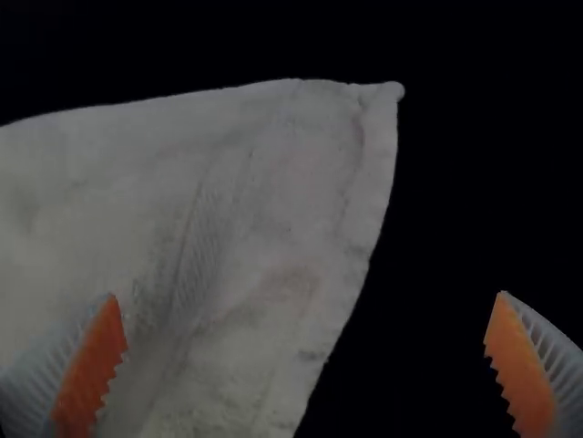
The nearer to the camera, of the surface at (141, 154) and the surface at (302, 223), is the surface at (302, 223).
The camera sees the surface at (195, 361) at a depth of 0.22 m.
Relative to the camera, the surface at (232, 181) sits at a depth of 0.23 m.
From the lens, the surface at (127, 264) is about 0.24 m away.
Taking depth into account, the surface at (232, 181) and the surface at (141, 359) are 0.10 m apart.
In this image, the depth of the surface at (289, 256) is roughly 0.22 m.
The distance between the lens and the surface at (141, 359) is 0.22 m.
